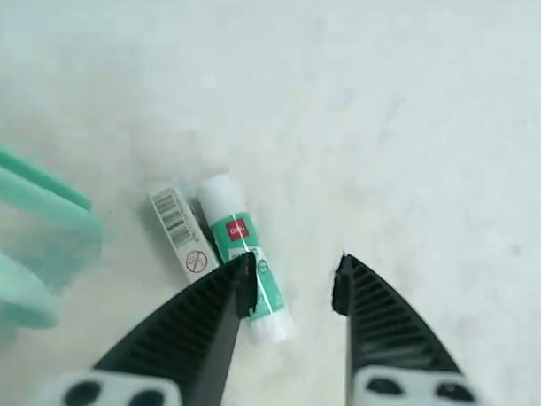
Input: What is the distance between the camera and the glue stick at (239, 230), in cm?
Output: I'd estimate 18.7cm.
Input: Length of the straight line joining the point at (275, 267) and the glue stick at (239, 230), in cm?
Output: Straight line: 2.8cm.
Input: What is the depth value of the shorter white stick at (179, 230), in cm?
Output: Roughly 19.0cm from the viewpoint.
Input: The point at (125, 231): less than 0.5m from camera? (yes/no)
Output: Yes
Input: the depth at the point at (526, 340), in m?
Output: The depth is 0.186m.
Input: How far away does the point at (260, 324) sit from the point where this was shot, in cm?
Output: The point at (260, 324) sits about 17.8cm away.
